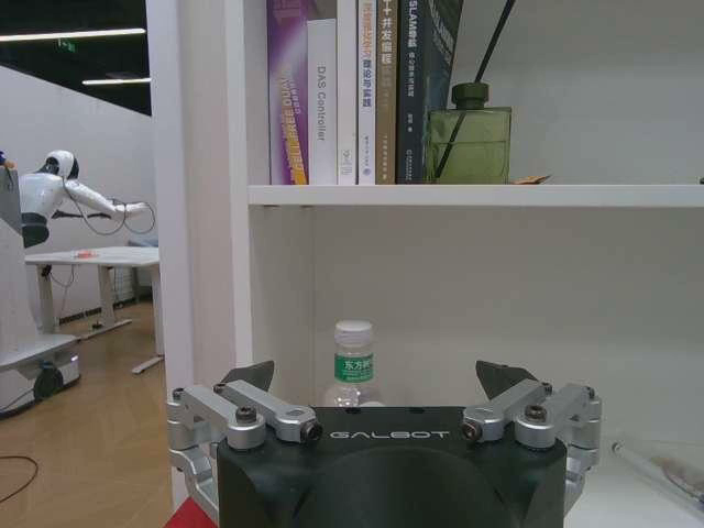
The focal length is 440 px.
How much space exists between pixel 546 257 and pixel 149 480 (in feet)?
5.83

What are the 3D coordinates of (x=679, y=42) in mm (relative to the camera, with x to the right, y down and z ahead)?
(412, -288, 543)

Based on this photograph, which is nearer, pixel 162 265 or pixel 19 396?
pixel 162 265

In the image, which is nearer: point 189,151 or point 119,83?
point 189,151

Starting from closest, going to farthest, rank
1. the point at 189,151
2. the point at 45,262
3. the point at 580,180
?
the point at 580,180
the point at 189,151
the point at 45,262

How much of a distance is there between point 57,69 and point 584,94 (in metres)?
6.01

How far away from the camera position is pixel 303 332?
0.62 meters

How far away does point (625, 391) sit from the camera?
61.1cm

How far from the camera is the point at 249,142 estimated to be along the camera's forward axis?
41.5 cm

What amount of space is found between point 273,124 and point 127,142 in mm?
4749

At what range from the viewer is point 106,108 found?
4202mm

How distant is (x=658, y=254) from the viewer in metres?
0.58

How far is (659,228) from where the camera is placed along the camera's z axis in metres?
0.58

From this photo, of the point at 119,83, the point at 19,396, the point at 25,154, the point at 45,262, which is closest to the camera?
the point at 19,396

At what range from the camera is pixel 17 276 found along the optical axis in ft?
7.43

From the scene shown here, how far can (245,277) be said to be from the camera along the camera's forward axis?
16.78 inches

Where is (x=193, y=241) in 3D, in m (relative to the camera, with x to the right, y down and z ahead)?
(-0.262, -0.047, 0.707)

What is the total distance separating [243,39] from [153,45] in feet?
1.19

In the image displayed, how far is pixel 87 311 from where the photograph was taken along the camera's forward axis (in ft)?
13.29

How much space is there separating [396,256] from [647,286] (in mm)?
346

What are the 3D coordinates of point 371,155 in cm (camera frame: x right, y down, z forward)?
(1.8, -11.7, 44.2)

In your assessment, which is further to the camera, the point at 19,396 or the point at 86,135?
the point at 86,135

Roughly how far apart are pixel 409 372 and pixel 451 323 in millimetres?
99
